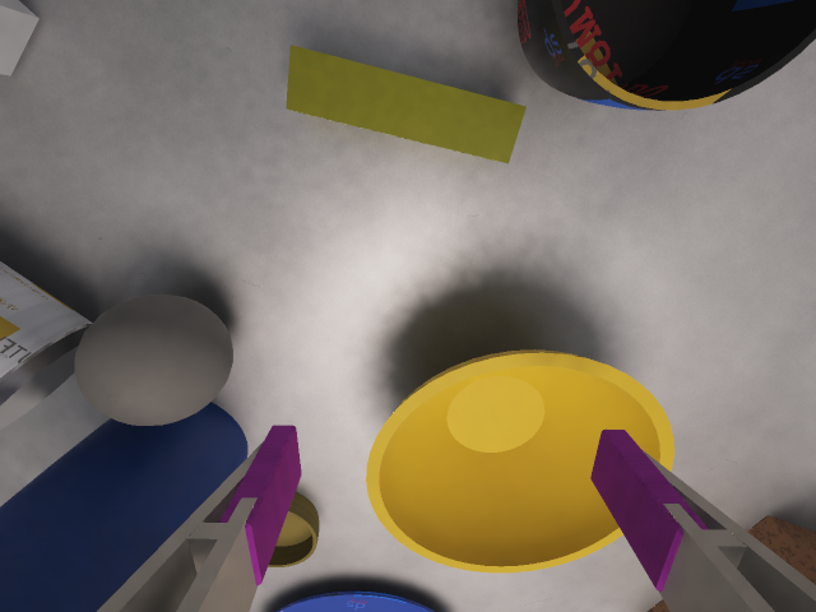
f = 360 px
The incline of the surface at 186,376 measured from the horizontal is 50 degrees.
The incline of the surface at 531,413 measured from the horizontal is 0 degrees.
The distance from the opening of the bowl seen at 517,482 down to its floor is 37 millimeters.
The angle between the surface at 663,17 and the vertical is 90 degrees.
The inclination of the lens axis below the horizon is 66 degrees.
